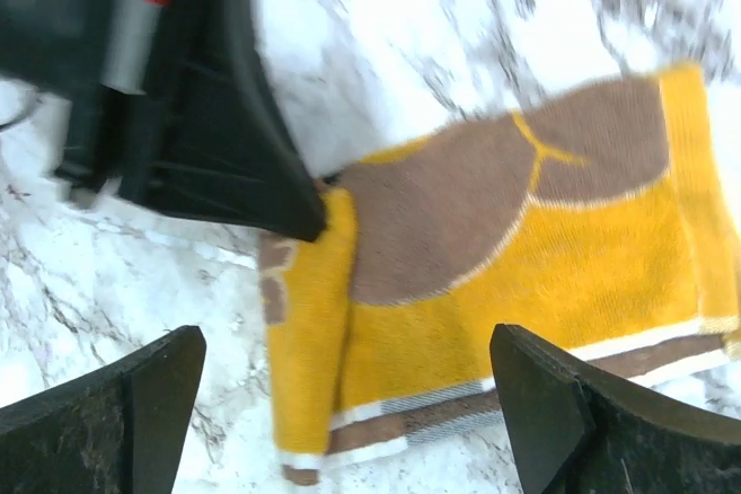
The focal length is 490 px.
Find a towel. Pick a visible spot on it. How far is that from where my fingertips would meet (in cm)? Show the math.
Where the fingertips would meet: at (347, 334), depth: about 14.9 cm
Towel: at (540, 220), depth: about 21.6 cm
Forward = object depth - fingertip depth = 21.6 - 14.9 = 6.7 cm
Right of the fingertips: about 8.2 cm
Down from the fingertips: about -4.2 cm
Distance = sqrt(forward^2 + right^2 + down^2) = sqrt(6.7^2 + 8.2^2 + (-4.2)^2) = 11.4 cm
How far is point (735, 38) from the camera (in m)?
0.226
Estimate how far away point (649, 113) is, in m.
0.200
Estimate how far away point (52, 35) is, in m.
0.140
